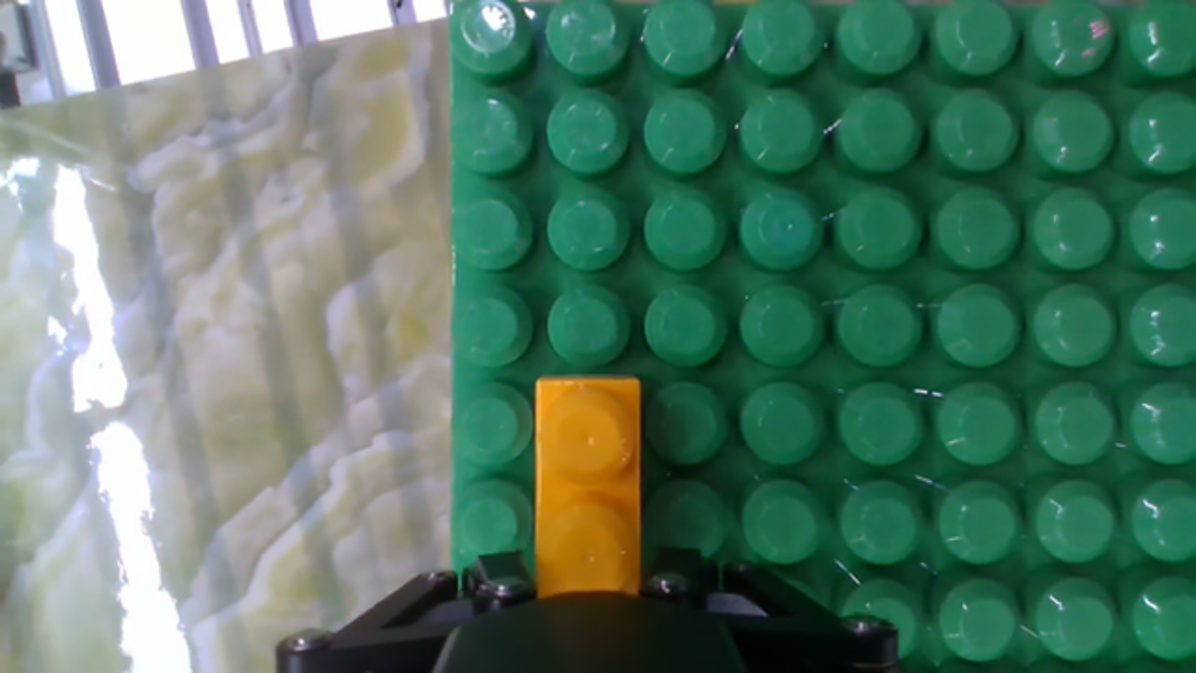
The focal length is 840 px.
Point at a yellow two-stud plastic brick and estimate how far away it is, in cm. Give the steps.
Pixel: (587, 408)
Edges: (537, 486), (640, 486)
Size in pixels = 640 - 537 = 103 px
Actual size ≈ 2.1 cm
Depth = focal length * actual size / size in pixels = 840 * 2.1 / 103 = 17.1 cm
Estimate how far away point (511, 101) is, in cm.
22.3
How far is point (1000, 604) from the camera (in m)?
0.211
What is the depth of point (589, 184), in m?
0.226
